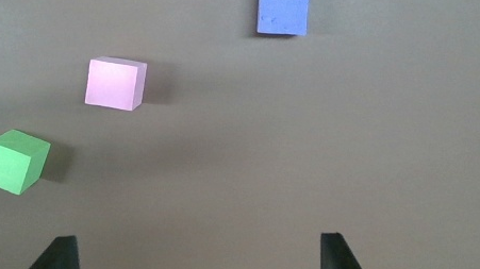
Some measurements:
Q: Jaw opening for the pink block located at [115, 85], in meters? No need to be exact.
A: About 0.07 m.
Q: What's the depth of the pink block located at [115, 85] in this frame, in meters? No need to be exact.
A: I'd say 0.52 m.
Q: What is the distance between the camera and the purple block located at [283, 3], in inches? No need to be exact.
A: It's roughly 20 in from the lens.
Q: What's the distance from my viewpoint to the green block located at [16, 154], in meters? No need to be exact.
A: The green block located at [16, 154] sits about 0.55 m away.
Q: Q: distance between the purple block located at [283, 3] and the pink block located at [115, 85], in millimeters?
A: Around 235 mm, point to point.
